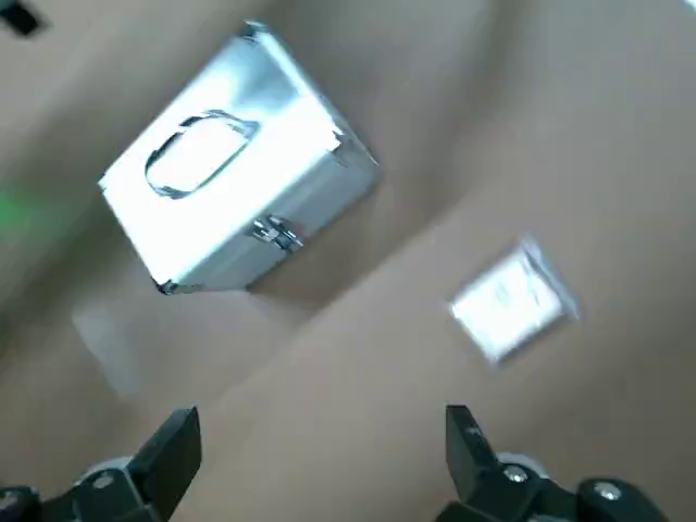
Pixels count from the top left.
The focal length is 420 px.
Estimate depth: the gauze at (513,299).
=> Maybe 0.459 metres.
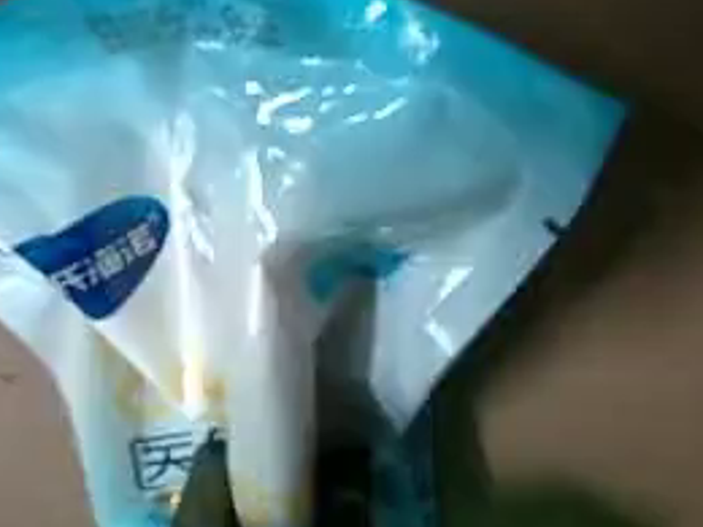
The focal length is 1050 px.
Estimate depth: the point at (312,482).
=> Maybe 0.134 metres.
